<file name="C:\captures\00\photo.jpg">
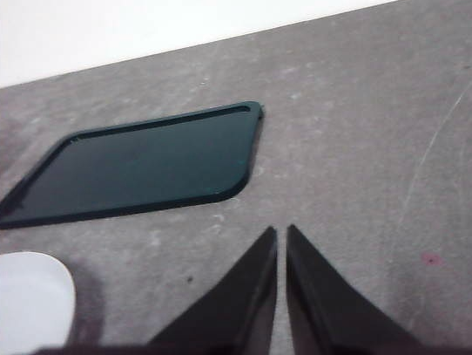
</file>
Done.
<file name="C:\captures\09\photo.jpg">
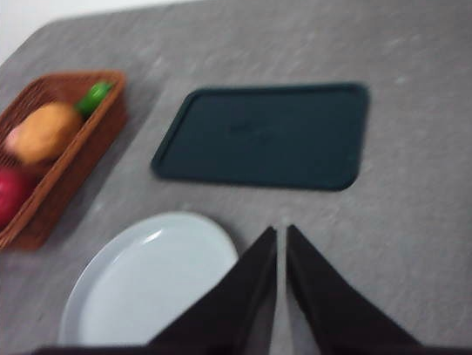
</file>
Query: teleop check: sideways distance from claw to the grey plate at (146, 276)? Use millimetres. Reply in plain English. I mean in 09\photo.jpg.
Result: For the grey plate at (146, 276): 139 mm to the left.
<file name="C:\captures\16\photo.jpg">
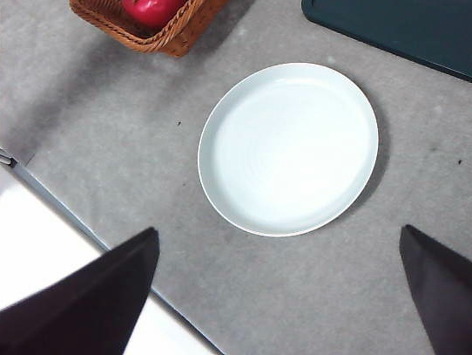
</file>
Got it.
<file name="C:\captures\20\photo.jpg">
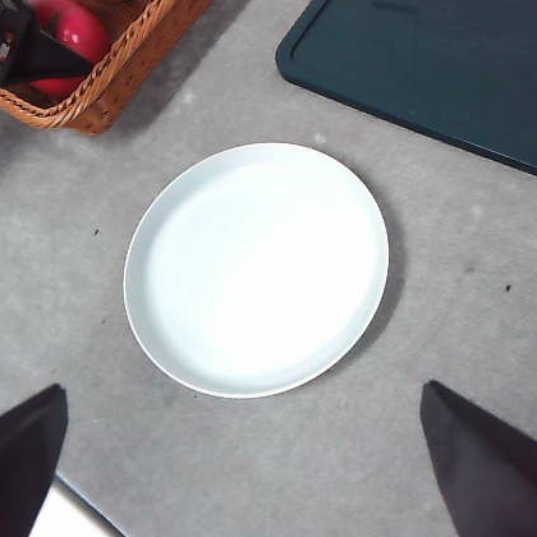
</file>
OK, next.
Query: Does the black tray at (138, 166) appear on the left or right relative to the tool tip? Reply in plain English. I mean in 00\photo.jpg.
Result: Left, judging by the image.
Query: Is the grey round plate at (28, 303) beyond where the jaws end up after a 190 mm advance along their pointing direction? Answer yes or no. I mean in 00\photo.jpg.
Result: no
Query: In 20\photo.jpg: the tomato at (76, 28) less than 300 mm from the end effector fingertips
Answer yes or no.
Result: no
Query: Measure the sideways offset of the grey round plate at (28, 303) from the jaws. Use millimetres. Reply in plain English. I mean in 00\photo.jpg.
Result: Maybe 184 mm to the left.
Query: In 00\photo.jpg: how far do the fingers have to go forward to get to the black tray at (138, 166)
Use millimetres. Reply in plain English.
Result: It's 272 mm.
